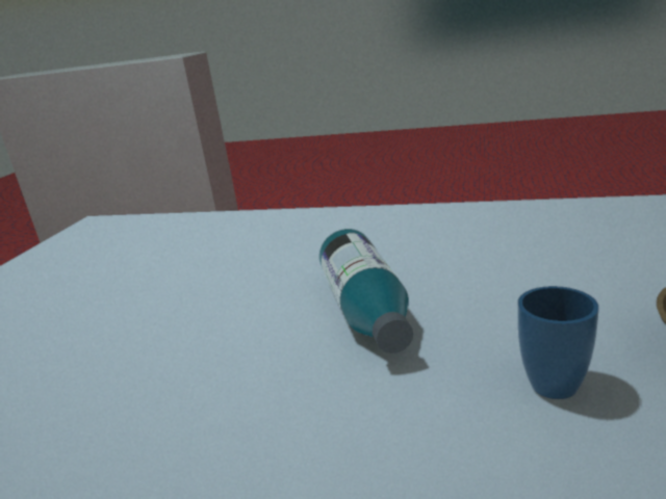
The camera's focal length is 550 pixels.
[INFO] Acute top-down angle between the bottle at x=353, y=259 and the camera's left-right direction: 78 deg
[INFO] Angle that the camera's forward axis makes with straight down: 67 deg
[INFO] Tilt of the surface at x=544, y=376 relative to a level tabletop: 78 deg
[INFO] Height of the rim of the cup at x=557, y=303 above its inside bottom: 62 mm
